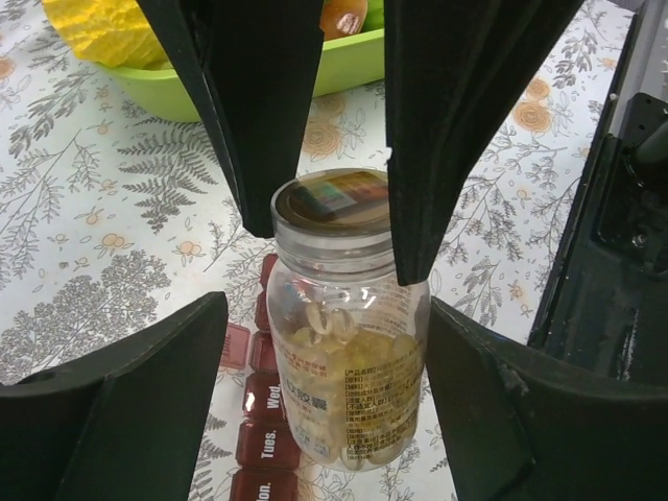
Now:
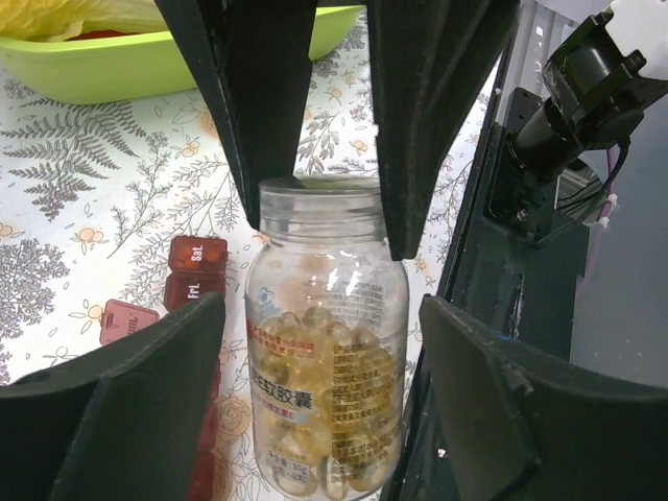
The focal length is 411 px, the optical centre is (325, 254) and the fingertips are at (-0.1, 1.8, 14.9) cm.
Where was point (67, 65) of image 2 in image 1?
[176, 88]
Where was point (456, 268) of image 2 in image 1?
[556, 297]
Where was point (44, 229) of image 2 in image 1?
[150, 241]
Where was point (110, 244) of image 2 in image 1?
[206, 258]
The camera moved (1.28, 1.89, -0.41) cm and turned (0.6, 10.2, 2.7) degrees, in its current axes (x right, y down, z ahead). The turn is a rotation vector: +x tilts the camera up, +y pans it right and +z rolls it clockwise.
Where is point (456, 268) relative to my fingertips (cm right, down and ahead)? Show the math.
In image 1: (556, 297)
Lens distortion: small
Corrected for the turn = (556, 297) rotated by (-0.6, -10.2, -2.7) degrees = (469, 289)
Shift in y = 289 - 268 = 21 px
Pixels from centre = 289 - 254 = 35 px
Depth = (focal length × move down - pixels from centre × move ahead) / shift = (411 × 1.89 - 35 × (-0.41)) / 21 = (776.79 - (-14.35)) / 21 = 791.14 / 21 = 37.7 cm
Right of the camera = (x - centre x) × depth / focal length = (456 - 325) × 37.7 / 411 = 12.0 cm
Down from the camera = (y - centre y) × depth / focal length = (268 - 254) × 37.7 / 411 = 1.3 cm
Offset = (right, down, depth) - fingertips = (12.0, 1.3, 37.7) - (-0.1, 1.8, 14.9) = (12.1, -0.5, 22.8) cm
Between the fingers? no
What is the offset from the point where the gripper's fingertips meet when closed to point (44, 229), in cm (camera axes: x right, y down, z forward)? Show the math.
In image 1: (150, 241)
Lens distortion: small
Corrected for the turn = (150, 241) rotated by (-0.6, -10.2, -2.7) degrees = (55, 255)
Shift in y = 255 - 229 = 26 px
Pixels from centre = 255 - 254 = 1 px
Depth = (focal length × move down - pixels from centre × move ahead) / shift = (411 × 1.89 - 1 × (-0.41)) / 26 = (776.79 - (-0.41)) / 26 = 777.2 / 26 = 29.9 cm
Right of the camera ≈ -20.8 cm
Down from the camera ≈ -1.9 cm
Offset = (right, down, depth) - fingertips = (-20.8, -1.9, 29.9) - (-0.1, 1.8, 14.9) = (-20.7, -3.7, 15.0) cm
Between the fingers? no
